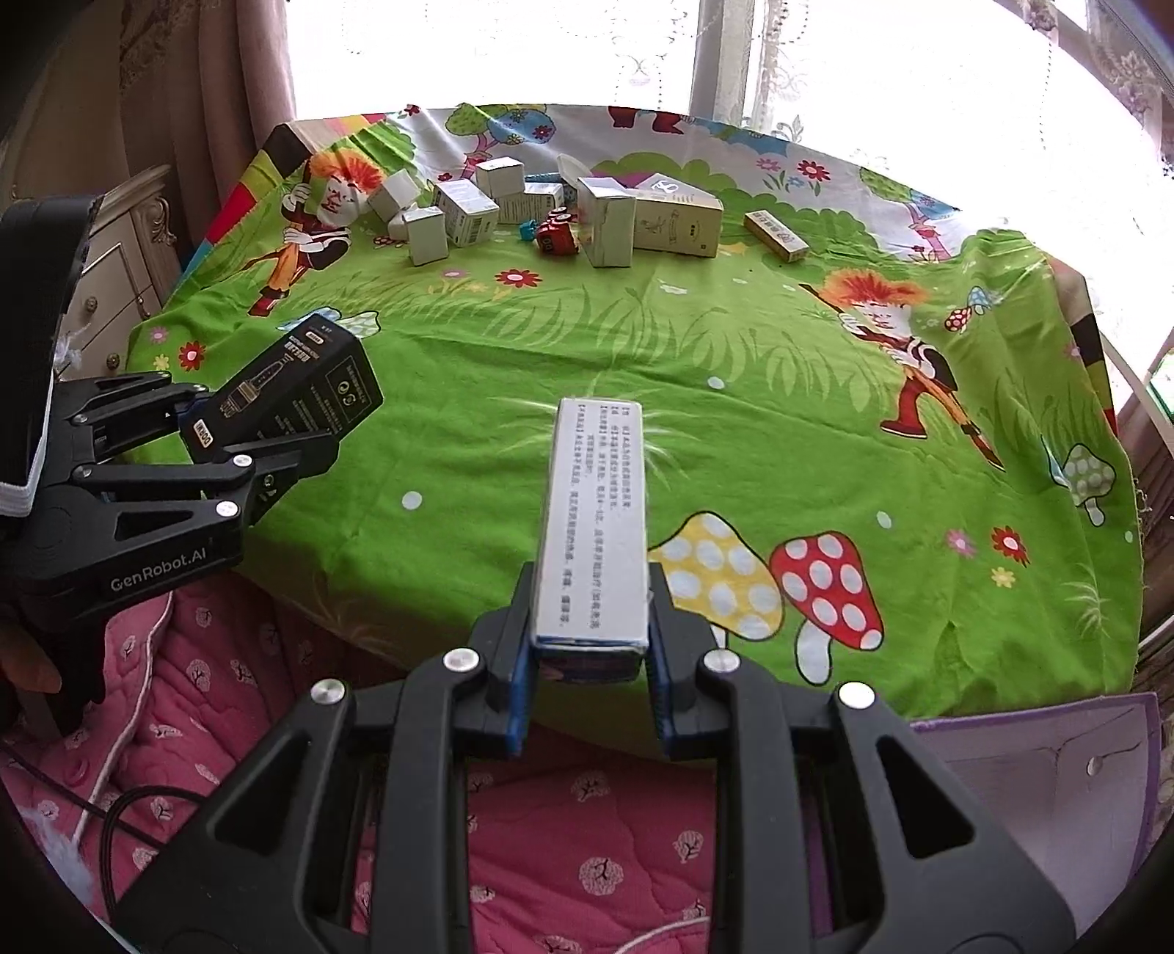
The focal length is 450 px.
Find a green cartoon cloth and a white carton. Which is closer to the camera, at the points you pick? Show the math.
Green cartoon cloth: pixel (890, 488), depth ≈ 21.0 cm
White carton: pixel (588, 630), depth ≈ 8.6 cm
Comparison: 8.6 < 21.0
Closer: white carton
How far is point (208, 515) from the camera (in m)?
0.090
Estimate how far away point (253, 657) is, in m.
0.191
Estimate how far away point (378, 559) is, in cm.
16.9
